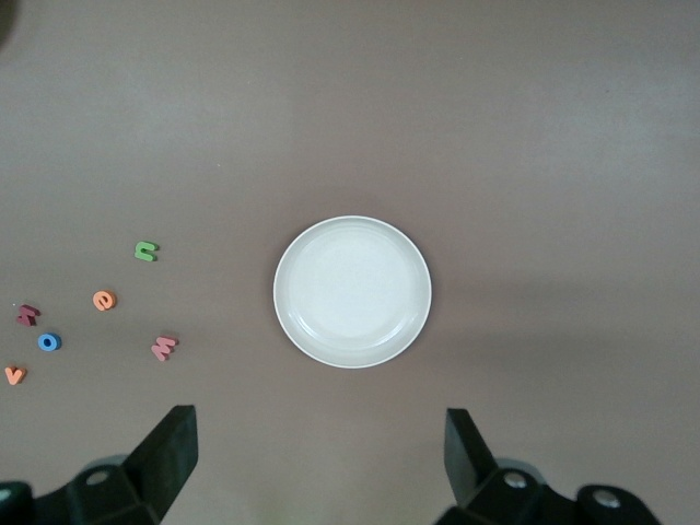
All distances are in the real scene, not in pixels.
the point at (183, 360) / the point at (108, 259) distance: 0.166m
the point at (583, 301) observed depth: 0.552m
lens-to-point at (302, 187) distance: 0.531m
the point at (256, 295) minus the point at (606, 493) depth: 0.463m
